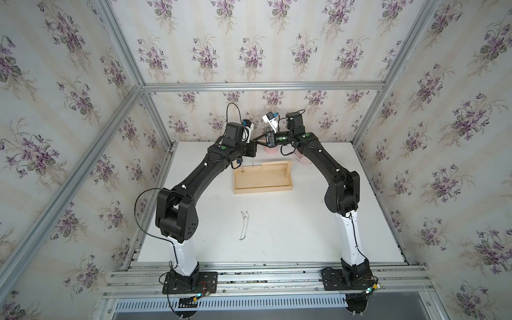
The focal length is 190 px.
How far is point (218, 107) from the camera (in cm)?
108.1
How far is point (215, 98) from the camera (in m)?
1.04
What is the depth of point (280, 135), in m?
0.81
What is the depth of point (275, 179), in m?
1.06
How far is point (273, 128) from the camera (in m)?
0.82
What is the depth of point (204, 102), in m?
1.05
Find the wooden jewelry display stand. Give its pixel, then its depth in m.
(276, 177), 1.063 m
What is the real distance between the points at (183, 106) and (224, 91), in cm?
24.1
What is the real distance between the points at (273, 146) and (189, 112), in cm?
57.9
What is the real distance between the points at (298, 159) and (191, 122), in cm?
66.8
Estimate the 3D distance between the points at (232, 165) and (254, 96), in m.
0.48
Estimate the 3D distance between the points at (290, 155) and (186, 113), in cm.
65.6
